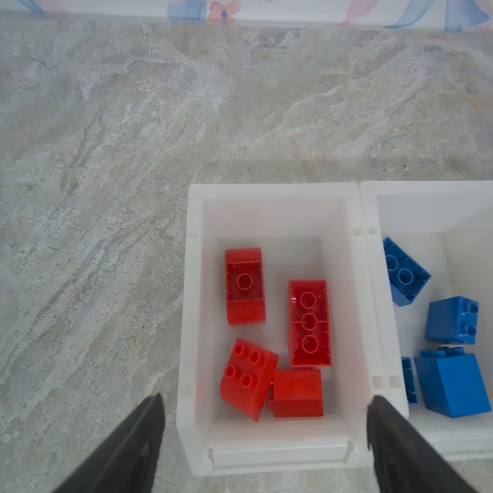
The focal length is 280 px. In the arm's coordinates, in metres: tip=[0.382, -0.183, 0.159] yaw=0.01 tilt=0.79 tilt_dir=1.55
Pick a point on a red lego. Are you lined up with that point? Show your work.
Red lego: pixel (247, 378)
Where the gripper would land if lowered straight down: (257, 380)
Gap right in the picture ≈ -0.008 m
Gap up in the picture ≈ 0.001 m
Picture right, in the arm's axes = (cos(yaw), sin(yaw)) = (cos(0.01), sin(0.01)) = (1.000, 0.010)
Picture up, in the arm's axes = (-sin(yaw), cos(yaw)) = (-0.010, 1.000)
Move = gap right × picture right + gap up × picture up = -0.008 × (1.000, 0.010) + 0.001 × (-0.010, 1.000) = (-0.008, 0.001) m
New position = tip + move = (0.382, -0.183) + (-0.008, 0.001) = (0.374, -0.182) m
Distance to move = √((-0.008)² + 0.001²) = 0.008 m
Lined up (within 0.02 m)? 0.008 < 0.02, so yes
